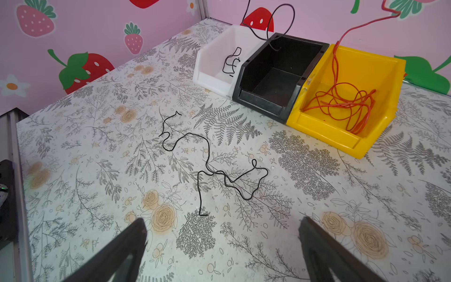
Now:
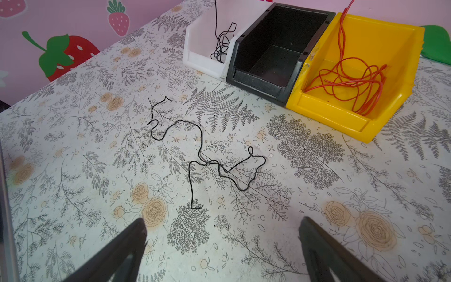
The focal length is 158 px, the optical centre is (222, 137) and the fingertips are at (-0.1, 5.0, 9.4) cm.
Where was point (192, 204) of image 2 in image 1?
[200, 211]
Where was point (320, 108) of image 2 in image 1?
[317, 126]
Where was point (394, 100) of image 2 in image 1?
[381, 121]
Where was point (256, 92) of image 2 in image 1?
[259, 110]
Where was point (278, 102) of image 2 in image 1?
[279, 119]
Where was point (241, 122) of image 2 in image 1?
[245, 136]
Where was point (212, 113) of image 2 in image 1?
[218, 127]
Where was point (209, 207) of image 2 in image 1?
[215, 214]
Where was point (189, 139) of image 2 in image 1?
[197, 151]
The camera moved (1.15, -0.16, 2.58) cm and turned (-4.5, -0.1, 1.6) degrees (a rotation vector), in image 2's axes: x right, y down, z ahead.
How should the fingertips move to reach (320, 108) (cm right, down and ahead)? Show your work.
Same point in image 1: (317, 126)
Lens distortion: small
Without the rotation = (317, 126) rotated by (4.5, 0.1, -1.6) degrees = (318, 111)
Disparity in y = 111 - 108 = 3 px, too small to triangulate
Estimated depth ≈ 23.4 cm
Right of the camera ≈ 14.5 cm
Down from the camera ≈ -4.0 cm
Offset = (right, down, depth) - fingertips = (14.5, -4.0, 23.4) - (-0.1, 5.0, 9.4) = (14.6, -9.0, 14.0) cm
Between the fingers? no
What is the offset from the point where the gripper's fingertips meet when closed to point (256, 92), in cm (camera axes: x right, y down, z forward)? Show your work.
Same point in image 1: (259, 110)
Lens distortion: small
Without the rotation = (259, 110) rotated by (4.5, 0.1, -1.6) degrees = (259, 96)
Disparity in y = 96 - 92 = 4 px, too small to triangulate
Estimated depth ≈ 28.1 cm
Right of the camera ≈ 6.0 cm
Down from the camera ≈ -7.3 cm
Offset = (right, down, depth) - fingertips = (6.0, -7.3, 28.1) - (-0.1, 5.0, 9.4) = (6.1, -12.3, 18.7) cm
Between the fingers? no
